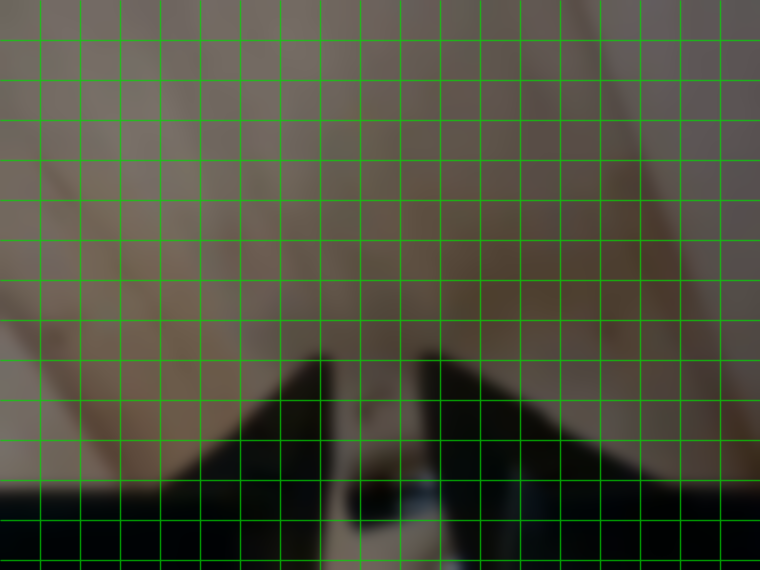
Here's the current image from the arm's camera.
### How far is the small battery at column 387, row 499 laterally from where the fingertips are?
0.5 cm right.

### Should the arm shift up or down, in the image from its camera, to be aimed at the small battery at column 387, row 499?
Down.

